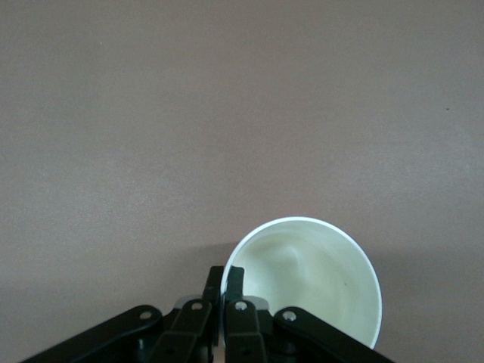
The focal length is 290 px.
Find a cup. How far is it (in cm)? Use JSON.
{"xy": [299, 261], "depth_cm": 20.2}
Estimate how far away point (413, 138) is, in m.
0.235
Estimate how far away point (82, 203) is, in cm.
21.7
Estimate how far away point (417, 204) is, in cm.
22.7
